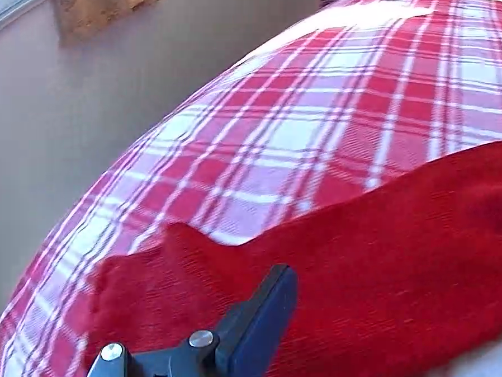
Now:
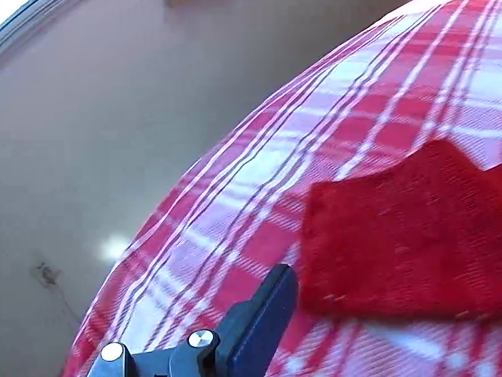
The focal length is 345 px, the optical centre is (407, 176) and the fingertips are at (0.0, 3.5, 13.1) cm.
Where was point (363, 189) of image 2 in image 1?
[137, 266]
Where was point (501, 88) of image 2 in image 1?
[299, 140]
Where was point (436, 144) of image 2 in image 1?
[179, 224]
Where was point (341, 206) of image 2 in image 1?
[120, 282]
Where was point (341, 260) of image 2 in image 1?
[114, 335]
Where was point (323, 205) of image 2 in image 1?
[108, 280]
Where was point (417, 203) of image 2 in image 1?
[169, 282]
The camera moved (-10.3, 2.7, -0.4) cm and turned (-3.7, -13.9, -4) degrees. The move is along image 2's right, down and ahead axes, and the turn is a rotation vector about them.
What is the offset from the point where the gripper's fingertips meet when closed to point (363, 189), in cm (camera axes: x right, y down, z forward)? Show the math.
Match in image 1: (137, 266)
Lens distortion: too large to triangulate
Estimated depth ≈ 20.7 cm
Right of the camera = (x - centre x) × depth / focal length = (363 - 407) × 20.7 / 345 = -2.6 cm
Down from the camera = (y - centre y) × depth / focal length = (189 - 176) × 20.7 / 345 = 0.8 cm
Offset = (right, down, depth) - fingertips = (-2.6, 0.8, 20.7) - (0.0, 3.5, 13.1) = (-2.6, -2.7, 7.6) cm
Between the fingers? no
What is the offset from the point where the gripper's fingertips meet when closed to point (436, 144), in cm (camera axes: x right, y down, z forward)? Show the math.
Match in image 1: (179, 224)
Lens distortion: too large to triangulate
Estimated depth ≈ 19.4 cm
Right of the camera = (x - centre x) × depth / focal length = (436 - 407) × 19.4 / 345 = 1.6 cm
Down from the camera = (y - centre y) × depth / focal length = (144 - 176) × 19.4 / 345 = -1.8 cm
Offset = (right, down, depth) - fingertips = (1.6, -1.8, 19.4) - (0.0, 3.5, 13.1) = (1.6, -5.3, 6.3) cm
Between the fingers? no
